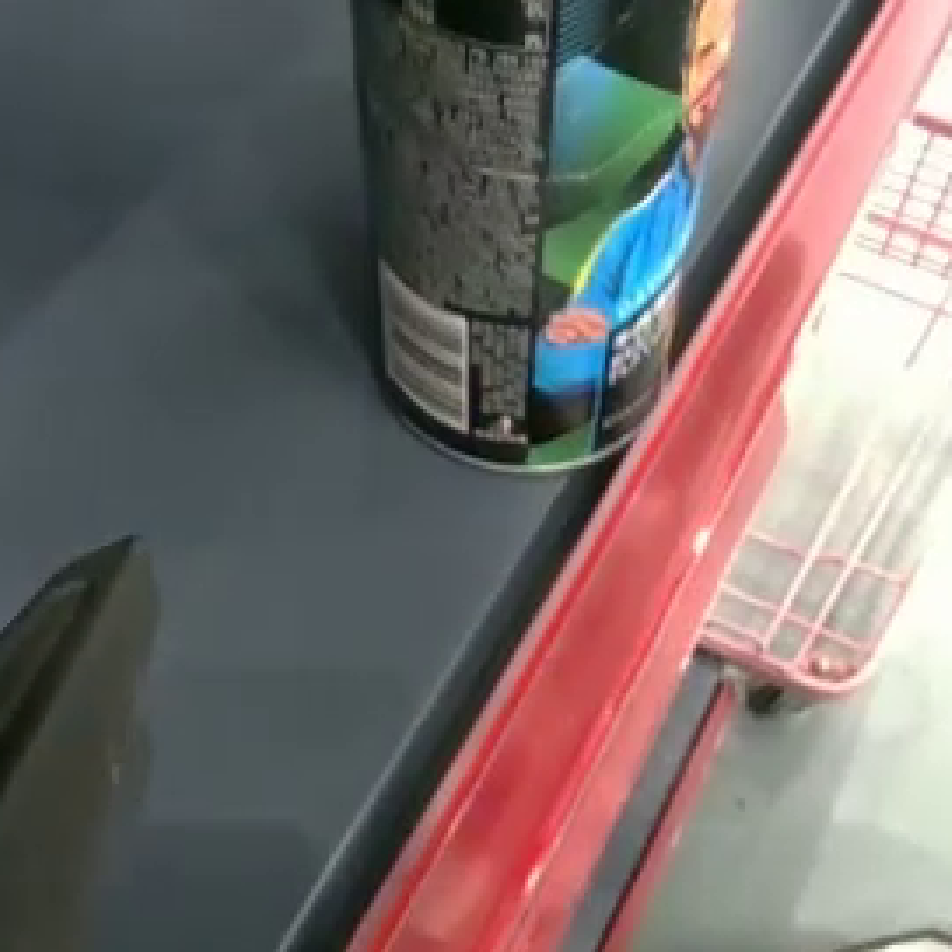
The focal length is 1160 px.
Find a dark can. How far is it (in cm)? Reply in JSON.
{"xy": [540, 89], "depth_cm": 18.8}
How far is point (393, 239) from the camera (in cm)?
22.1
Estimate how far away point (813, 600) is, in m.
1.314
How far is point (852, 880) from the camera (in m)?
1.207
